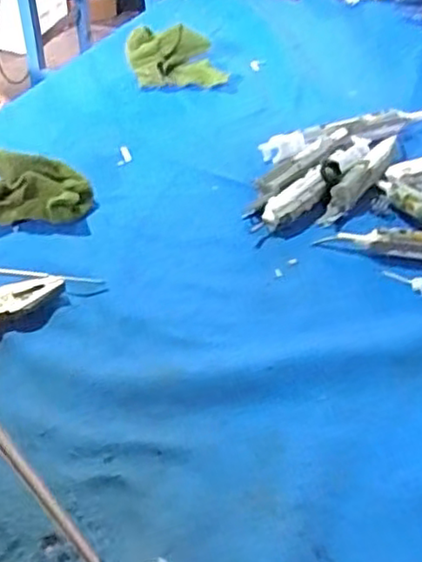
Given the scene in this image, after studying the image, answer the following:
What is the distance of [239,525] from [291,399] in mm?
85

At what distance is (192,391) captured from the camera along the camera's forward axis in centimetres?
40.7

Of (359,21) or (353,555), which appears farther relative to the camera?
(359,21)

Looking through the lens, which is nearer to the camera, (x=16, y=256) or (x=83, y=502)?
(x=83, y=502)

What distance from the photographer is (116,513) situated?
0.349m

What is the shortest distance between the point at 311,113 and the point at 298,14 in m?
0.276

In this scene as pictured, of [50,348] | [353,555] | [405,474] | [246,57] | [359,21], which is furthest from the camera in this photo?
[359,21]

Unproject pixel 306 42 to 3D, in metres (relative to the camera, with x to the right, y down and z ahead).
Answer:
(0.113, -0.284, 0.798)

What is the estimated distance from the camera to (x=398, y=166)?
1.845 ft

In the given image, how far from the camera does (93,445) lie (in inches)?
14.82

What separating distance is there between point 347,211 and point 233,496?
26.2 centimetres

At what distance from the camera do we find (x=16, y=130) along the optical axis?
62.9 cm

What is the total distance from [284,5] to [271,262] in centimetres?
53.1

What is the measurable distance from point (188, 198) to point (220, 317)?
0.137 meters

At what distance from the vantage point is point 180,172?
1.918 ft

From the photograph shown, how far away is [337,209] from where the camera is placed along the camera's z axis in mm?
540

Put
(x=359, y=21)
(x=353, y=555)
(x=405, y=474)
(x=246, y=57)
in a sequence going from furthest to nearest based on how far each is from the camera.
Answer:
(x=359, y=21) → (x=246, y=57) → (x=405, y=474) → (x=353, y=555)

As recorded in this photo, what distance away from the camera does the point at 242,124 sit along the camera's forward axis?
642 mm

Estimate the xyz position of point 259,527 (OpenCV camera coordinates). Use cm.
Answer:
(2.3, 12.0, 34.5)

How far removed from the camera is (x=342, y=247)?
1.658 ft

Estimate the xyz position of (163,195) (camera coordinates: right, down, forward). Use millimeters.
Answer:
(-40, -72, 561)

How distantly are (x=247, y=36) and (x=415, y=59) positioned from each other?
19.6 centimetres

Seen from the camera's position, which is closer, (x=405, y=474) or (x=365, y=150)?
(x=405, y=474)
